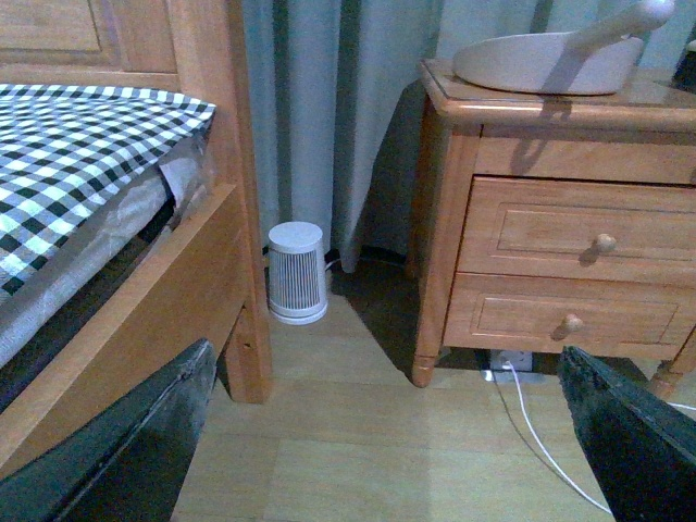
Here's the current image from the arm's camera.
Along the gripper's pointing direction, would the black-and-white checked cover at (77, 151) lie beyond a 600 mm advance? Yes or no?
No.

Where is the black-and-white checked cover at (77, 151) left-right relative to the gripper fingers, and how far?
Left: 203 mm.

